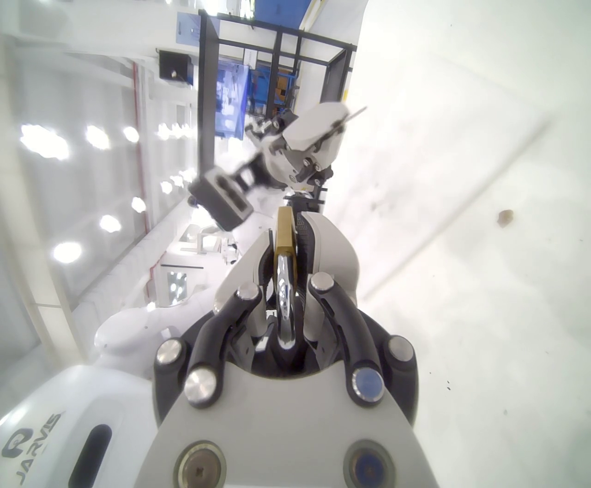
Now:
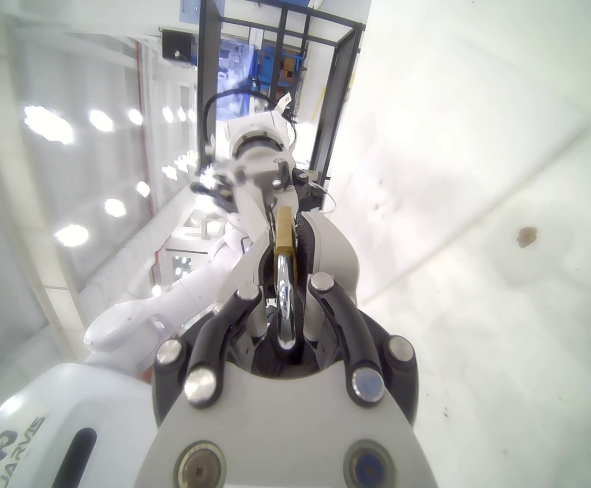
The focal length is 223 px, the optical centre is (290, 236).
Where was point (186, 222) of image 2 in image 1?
[181, 237]
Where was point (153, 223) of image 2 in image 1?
[148, 238]
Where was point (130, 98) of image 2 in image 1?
[127, 116]
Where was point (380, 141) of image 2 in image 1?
[374, 149]
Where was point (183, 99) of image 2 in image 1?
[178, 117]
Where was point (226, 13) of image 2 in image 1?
[222, 35]
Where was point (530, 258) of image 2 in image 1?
[508, 235]
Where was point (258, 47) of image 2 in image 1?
[252, 67]
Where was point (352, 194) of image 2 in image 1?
[350, 198]
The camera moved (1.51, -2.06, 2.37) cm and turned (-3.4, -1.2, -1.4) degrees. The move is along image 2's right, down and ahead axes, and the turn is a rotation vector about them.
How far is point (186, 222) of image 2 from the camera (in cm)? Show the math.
Same point in image 1: (181, 237)
Lens distortion: small
With the camera's turn undone = (181, 237) rotated by (3.4, 1.2, 1.4) degrees = (187, 221)
Parallax in x = 187 - 186 = 1 px, too small to triangulate
Depth by eye: about 563.4 cm
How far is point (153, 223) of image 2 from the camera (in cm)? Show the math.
Same point in image 1: (148, 238)
Lens distortion: small
With the camera's turn undone = (148, 238) rotated by (3.4, 1.2, 1.4) degrees = (154, 221)
Parallax in y = 221 - 223 = -2 px, too small to triangulate
Depth by eye: about 491.1 cm
